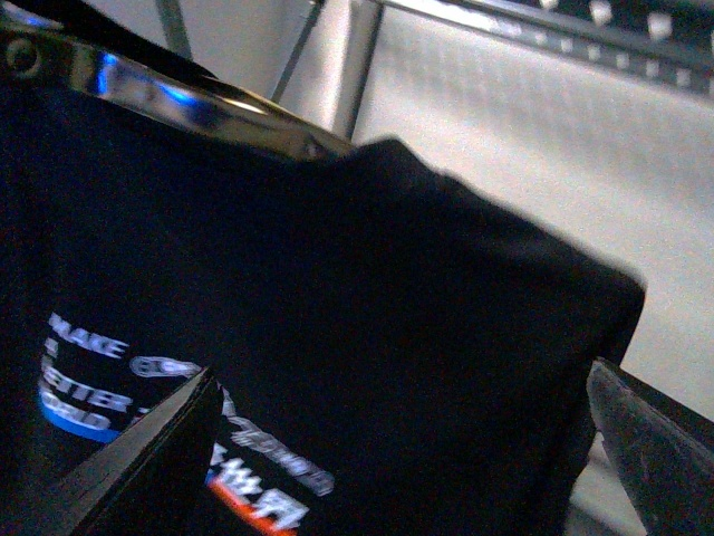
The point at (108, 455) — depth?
about 7.2 centimetres
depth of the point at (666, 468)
about 7.7 centimetres
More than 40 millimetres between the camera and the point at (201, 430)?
yep
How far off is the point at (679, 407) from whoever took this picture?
about 7.9 centimetres
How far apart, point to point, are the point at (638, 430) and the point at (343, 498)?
about 20.6 centimetres
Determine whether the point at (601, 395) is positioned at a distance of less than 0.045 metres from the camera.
nope
